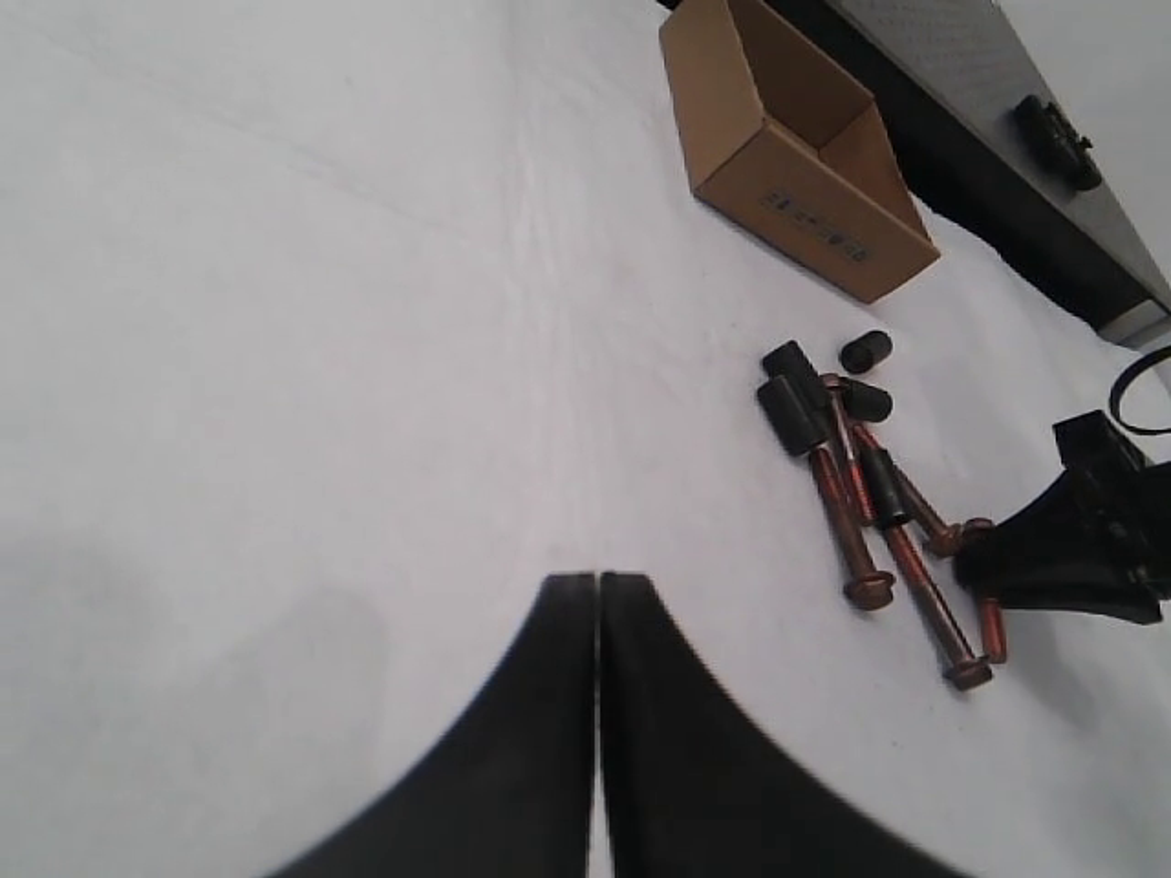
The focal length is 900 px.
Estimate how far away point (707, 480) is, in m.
0.338
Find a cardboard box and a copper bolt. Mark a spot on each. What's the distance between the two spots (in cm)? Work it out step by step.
Cardboard box: at (787, 147), depth ~ 43.0 cm
Copper bolt: at (868, 589), depth ~ 34.9 cm
Offset across the image ~ 19.4 cm
Depth offset = 43.0 - 34.9 = 8.1 cm
Distance = sqrt(offset across the image**2 + depth offset**2) = sqrt(19.4**2 + 8.1**2) = 21.0 cm
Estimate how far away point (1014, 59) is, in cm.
106.8
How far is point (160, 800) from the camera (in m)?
0.171
